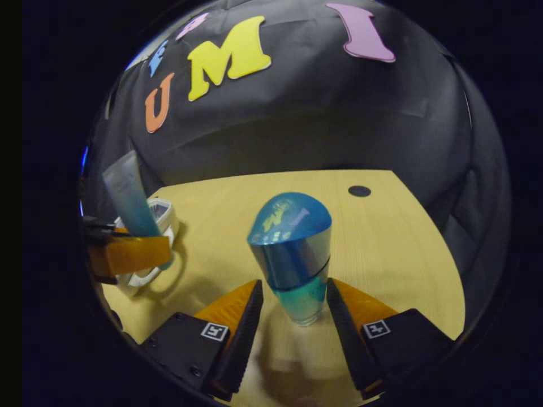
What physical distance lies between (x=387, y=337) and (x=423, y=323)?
0.087 feet

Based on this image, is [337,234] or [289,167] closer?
[337,234]

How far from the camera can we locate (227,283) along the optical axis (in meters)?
0.254

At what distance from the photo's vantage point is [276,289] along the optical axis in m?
0.111

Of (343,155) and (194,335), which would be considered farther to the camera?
(343,155)

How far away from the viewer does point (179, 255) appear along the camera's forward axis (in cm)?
33.0

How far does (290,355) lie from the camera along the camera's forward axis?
13.4cm

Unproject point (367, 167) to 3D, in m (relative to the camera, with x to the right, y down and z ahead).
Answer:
(0.341, -0.158, 0.593)

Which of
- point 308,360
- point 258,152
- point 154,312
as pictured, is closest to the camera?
point 308,360

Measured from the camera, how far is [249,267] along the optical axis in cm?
28.2

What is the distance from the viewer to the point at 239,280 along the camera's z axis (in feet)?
0.839

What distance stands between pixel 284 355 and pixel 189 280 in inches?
8.08

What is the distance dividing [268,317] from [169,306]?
169 mm

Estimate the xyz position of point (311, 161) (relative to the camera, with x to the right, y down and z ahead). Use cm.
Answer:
(13.8, -17.0, 63.4)

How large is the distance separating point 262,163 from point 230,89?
1.143ft

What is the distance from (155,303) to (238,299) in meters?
0.236

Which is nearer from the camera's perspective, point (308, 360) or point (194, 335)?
point (194, 335)

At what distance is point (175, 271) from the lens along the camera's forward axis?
29.0 centimetres

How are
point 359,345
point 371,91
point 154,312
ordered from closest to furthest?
point 359,345
point 154,312
point 371,91

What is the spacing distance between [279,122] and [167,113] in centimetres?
50.0

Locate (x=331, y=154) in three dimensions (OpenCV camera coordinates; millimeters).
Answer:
(202, -197, 603)

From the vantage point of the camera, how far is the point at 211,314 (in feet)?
0.311

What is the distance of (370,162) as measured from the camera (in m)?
0.582
